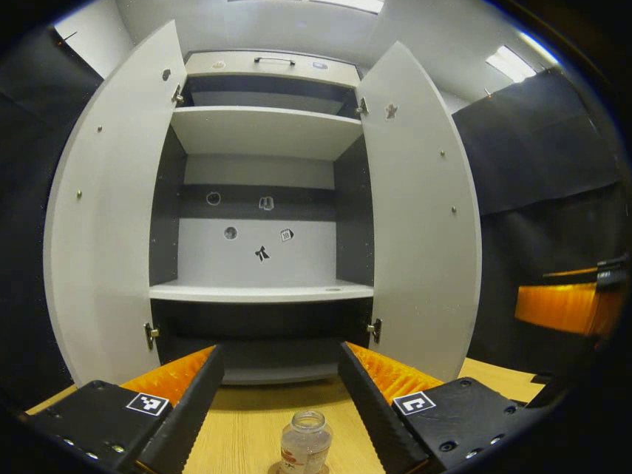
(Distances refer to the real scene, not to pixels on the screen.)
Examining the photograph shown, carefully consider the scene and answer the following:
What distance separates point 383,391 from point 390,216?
38.7 centimetres

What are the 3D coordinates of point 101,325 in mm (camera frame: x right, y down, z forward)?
(-244, 119, 170)

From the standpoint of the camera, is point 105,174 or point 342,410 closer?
point 105,174

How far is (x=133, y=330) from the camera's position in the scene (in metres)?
0.25

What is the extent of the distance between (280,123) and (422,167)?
0.35m

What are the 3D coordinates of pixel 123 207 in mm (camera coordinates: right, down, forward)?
(-265, -50, 247)

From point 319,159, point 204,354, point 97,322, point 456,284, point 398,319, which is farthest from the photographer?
point 319,159

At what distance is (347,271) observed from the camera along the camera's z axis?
2.155 feet

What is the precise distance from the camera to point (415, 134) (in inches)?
13.73

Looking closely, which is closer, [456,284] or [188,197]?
[456,284]

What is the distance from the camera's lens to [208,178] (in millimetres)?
630

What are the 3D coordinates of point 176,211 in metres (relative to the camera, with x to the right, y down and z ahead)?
(-0.374, -0.081, 0.555)

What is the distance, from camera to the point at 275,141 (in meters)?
0.60

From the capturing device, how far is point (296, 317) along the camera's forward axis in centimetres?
68.1

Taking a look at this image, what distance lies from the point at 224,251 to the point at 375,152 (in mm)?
495

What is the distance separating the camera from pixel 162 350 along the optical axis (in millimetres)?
364

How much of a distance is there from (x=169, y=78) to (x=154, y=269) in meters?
0.47

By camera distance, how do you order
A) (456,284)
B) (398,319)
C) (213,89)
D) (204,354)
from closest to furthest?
(204,354) < (456,284) < (398,319) < (213,89)

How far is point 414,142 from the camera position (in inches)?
14.05

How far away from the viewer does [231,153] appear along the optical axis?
0.65 metres

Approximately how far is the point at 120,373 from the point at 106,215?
24.2 centimetres

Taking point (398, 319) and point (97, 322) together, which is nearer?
point (97, 322)

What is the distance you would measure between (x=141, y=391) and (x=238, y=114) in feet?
1.85
